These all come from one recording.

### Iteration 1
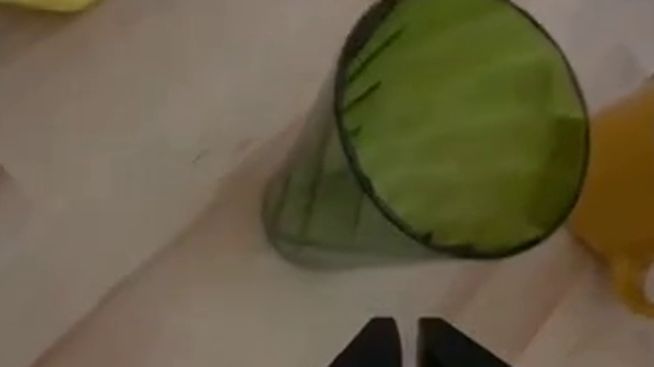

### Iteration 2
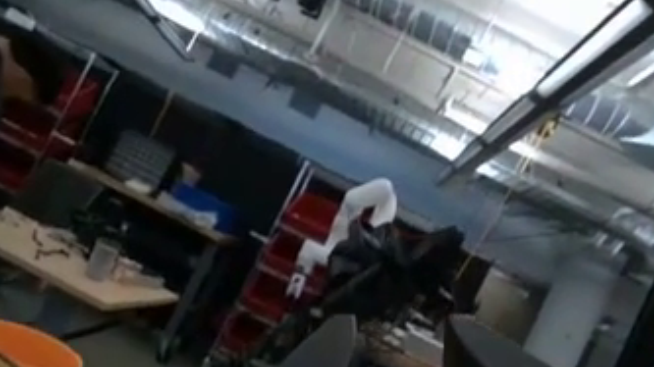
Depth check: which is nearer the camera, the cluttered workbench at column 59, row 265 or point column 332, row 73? Weighing the cluttered workbench at column 59, row 265 against point column 332, row 73 for camera distance, the nearer is the cluttered workbench at column 59, row 265.
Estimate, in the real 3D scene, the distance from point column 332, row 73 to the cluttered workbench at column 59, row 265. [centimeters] From point column 332, row 73 to the cluttered workbench at column 59, row 265 it is 311.6cm.
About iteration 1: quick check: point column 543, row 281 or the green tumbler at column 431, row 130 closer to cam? Between point column 543, row 281 and the green tumbler at column 431, row 130, the one more in the foreground is the green tumbler at column 431, row 130.
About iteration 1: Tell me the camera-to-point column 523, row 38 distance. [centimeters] From where the picture was taken, point column 523, row 38 is about 21.7cm away.
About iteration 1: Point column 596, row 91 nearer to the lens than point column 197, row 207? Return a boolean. False
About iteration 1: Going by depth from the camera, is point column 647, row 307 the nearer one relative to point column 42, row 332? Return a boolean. False
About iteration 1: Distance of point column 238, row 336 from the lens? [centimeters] The camera sees point column 238, row 336 at a depth of 31.5cm.
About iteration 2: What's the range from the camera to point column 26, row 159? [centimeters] The depth of point column 26, row 159 is 464.1cm.
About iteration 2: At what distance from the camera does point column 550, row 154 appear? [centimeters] Point column 550, row 154 appears at a camera distance of 488.7cm.
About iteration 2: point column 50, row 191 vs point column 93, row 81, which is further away Of point column 50, row 191 and point column 93, row 81, the one with the larger depth is point column 93, row 81.
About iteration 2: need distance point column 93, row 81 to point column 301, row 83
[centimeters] distance from point column 93, row 81 to point column 301, row 83 is roughly 157.5cm
